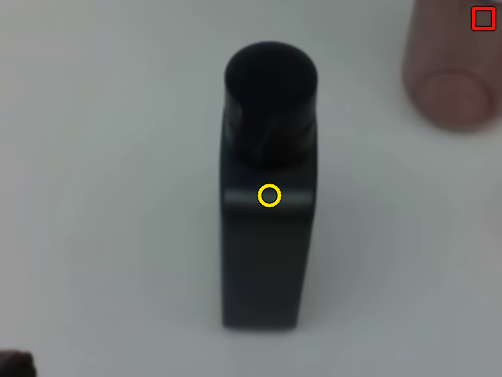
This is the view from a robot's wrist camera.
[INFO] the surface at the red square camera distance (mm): 388
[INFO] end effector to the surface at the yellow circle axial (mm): 165
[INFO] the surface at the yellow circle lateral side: left
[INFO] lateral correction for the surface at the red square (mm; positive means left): -75
